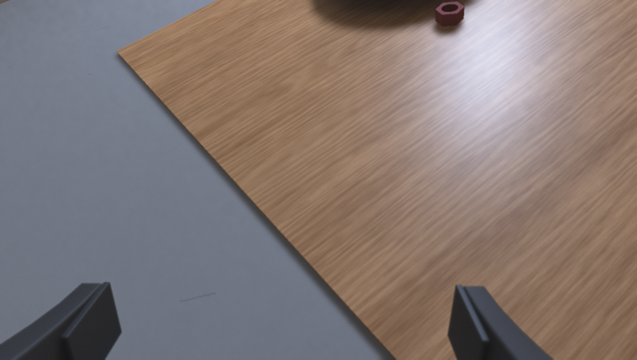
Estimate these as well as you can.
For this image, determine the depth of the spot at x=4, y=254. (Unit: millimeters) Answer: About 218 millimetres from the camera.
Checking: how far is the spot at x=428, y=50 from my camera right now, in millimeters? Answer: 258 millimetres from the camera.
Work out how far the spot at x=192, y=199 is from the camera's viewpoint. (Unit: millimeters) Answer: About 216 millimetres.
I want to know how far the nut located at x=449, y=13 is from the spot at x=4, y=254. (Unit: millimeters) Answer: About 297 millimetres.
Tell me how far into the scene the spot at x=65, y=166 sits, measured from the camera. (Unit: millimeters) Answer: That's 260 millimetres.
